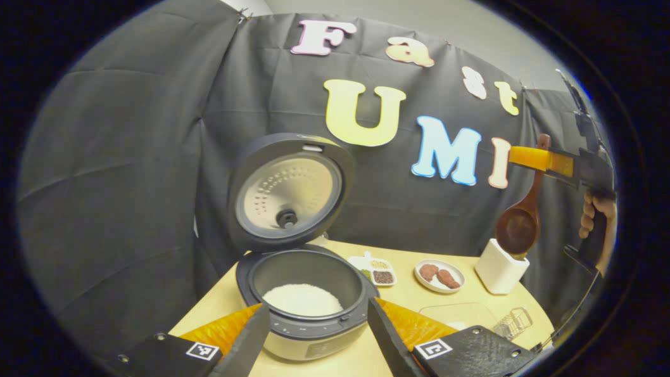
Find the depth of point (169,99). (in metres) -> 0.498 metres.
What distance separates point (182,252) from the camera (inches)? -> 25.2 inches.
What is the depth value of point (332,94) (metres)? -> 0.755 metres.
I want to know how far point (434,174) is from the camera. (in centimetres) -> 80.4 centimetres.
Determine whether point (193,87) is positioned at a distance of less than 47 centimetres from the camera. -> No.
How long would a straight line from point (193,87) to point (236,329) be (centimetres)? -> 94.9 centimetres.
